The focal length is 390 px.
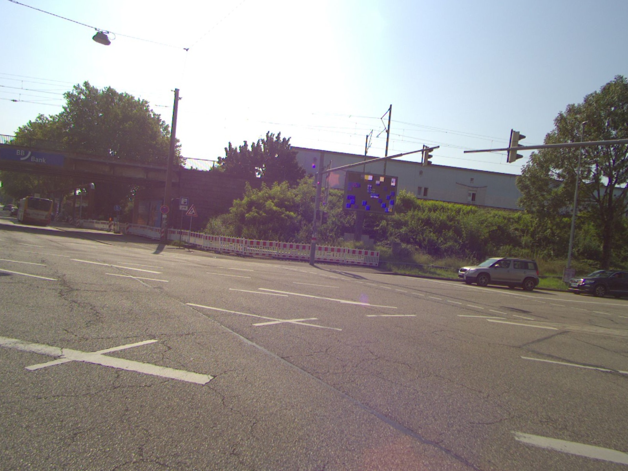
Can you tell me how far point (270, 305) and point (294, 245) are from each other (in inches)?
644

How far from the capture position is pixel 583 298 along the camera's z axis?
722 inches

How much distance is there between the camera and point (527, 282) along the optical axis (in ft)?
65.0

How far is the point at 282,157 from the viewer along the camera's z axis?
176 feet

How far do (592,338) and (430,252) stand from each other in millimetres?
20019

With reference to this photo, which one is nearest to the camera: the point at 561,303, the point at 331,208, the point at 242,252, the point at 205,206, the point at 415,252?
the point at 561,303

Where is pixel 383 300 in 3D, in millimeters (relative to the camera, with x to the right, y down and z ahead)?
(2041, 1825, 11177)

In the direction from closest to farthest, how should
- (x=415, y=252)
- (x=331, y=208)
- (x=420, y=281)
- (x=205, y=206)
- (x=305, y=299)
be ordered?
1. (x=305, y=299)
2. (x=420, y=281)
3. (x=415, y=252)
4. (x=331, y=208)
5. (x=205, y=206)

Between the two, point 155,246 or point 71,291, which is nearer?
point 71,291

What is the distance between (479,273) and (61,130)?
239 feet

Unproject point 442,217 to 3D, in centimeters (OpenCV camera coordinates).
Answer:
(1083, -147, 3205)

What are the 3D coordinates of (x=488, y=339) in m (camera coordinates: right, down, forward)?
(3.34, 1.91, 7.20)

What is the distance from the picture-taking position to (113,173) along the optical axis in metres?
36.0

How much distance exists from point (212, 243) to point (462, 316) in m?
19.8

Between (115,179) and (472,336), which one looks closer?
(472,336)

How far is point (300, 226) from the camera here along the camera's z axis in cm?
2956

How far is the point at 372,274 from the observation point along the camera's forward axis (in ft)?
68.5

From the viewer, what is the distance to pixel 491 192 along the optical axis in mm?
64227

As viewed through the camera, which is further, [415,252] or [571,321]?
[415,252]

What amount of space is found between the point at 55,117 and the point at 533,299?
3116 inches

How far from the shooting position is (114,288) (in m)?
8.13

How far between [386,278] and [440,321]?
32.3 feet

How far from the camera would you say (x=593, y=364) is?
20.1ft
